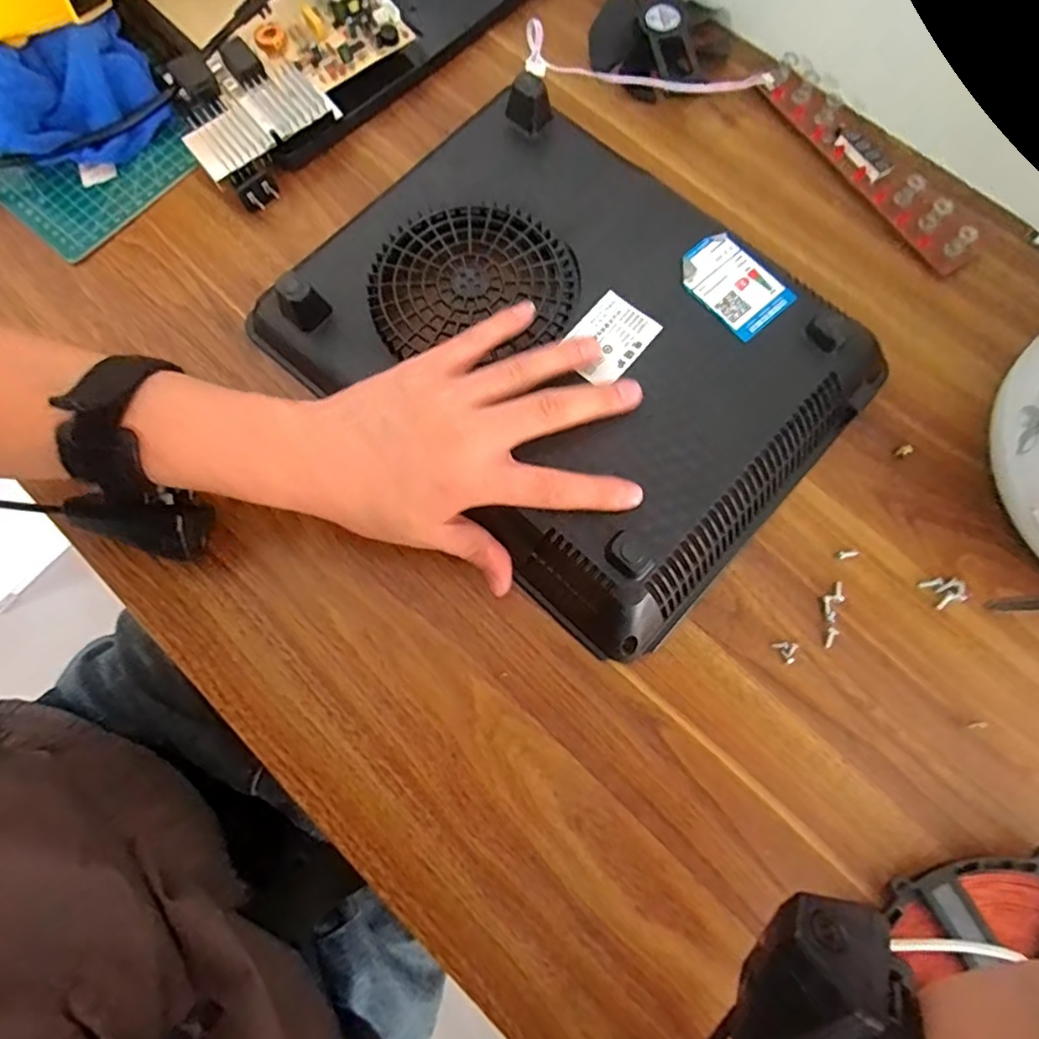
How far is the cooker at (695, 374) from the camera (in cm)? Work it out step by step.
Endpoints: (381, 192), (757, 531)
Real size ≈ 31.2 cm
Size in the image = √((757 - 381)² + (531 - 192)²) = 506 px
Focal length ≈ 600 px
Depth = focal length · real size / size in the image = 600 · 31.2 / 506 = 37.0 cm
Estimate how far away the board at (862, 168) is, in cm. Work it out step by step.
Endpoints: (776, 66), (970, 259)
Real size ≈ 19.2 cm
Size in the image = √((970 - 776)² + (259 - 66)²) = 274 px
Depth = focal length · real size / size in the image = 600 · 19.2 / 274 = 42.0 cm
